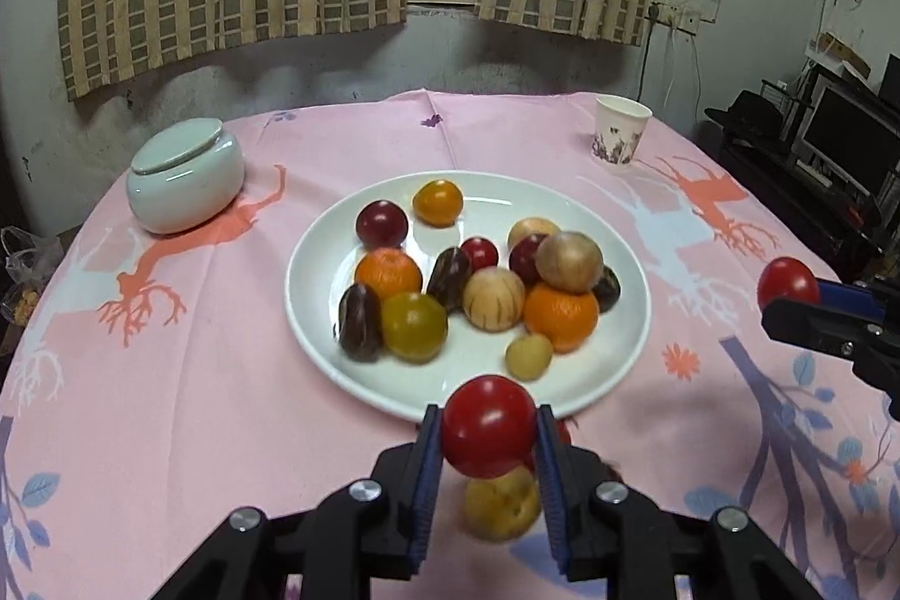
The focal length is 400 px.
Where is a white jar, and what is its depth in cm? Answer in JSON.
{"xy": [189, 169], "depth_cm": 28.2}
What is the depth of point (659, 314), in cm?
30.6
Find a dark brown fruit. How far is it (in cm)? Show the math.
Location: (361, 335)
Edge pixels: (360, 283), (360, 360)
Span in the image = 360 − 283 = 77 px
Physical span ≈ 4.4 cm
Distance = focal length × physical span / span in the image = 400 × 4.4 / 77 = 22.9 cm
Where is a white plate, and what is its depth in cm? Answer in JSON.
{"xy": [328, 252], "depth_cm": 28.6}
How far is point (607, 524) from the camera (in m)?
0.072
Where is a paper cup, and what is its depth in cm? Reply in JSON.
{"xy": [623, 119], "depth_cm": 41.5}
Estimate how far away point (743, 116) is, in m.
1.008
